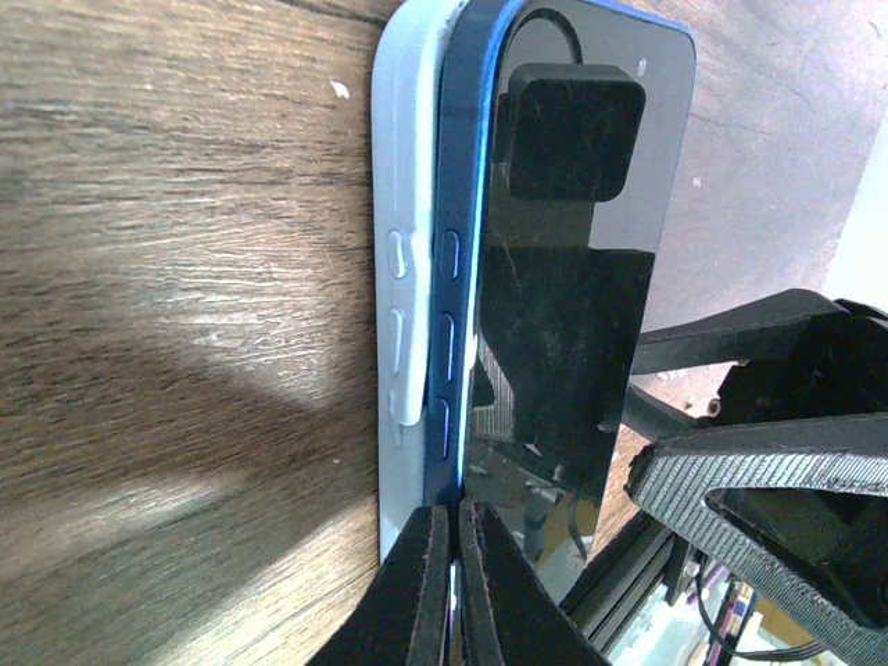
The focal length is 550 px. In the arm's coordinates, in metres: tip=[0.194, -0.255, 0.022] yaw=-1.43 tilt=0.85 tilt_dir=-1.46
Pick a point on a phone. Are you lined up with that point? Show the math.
Phone: pixel (565, 100)
Spot straight below the gripper: (397, 499)
Error right in the image ~ 0.024 m
Error up in the image ~ 0.068 m
Image right, in the arm's axes = (cos(yaw), sin(yaw)) = (cos(-1.43), sin(-1.43)) = (0.140, -0.990)
Image up, in the arm's axes = (-sin(yaw), cos(yaw)) = (0.990, 0.140)
Move = error right * image right + error up * image up = 0.024 * (0.140, -0.990) + 0.068 * (0.990, 0.140) = (0.071, -0.014) m
Goal = tip + move = (0.194, -0.255) + (0.071, -0.014) = (0.265, -0.269) m
Length of the move = sqrt(0.071**2 + (-0.014)**2) = 0.072 m
Lined up (within 0.02 m)? 0.072 >= 0.02, so no
